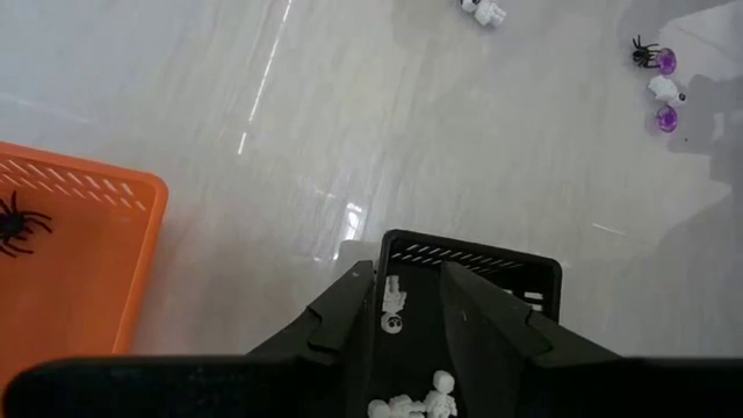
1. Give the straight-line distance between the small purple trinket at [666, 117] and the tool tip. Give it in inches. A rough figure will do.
14
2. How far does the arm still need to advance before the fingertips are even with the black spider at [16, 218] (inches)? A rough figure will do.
3
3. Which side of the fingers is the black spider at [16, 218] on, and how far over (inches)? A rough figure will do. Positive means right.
-7
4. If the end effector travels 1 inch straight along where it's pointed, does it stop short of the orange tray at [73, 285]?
Yes
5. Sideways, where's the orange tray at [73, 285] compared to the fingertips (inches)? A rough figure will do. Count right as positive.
-7
